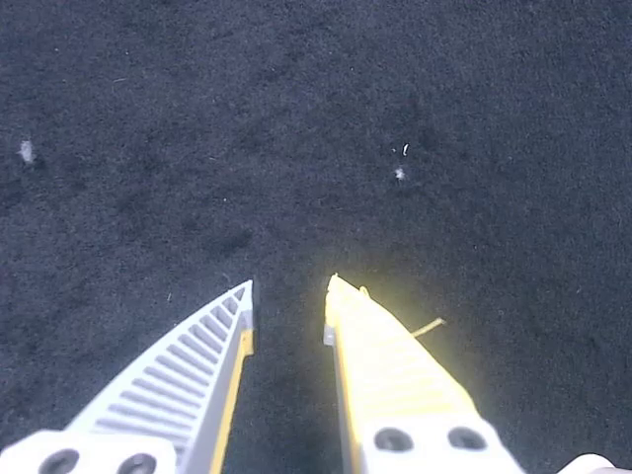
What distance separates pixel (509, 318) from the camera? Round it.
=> 23 cm or so.
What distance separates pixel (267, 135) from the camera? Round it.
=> 21 cm or so.
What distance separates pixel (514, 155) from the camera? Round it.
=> 26 cm or so.
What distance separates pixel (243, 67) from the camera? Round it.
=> 22 cm or so.
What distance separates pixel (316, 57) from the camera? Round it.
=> 24 cm or so.
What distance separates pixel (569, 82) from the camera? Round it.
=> 29 cm or so.
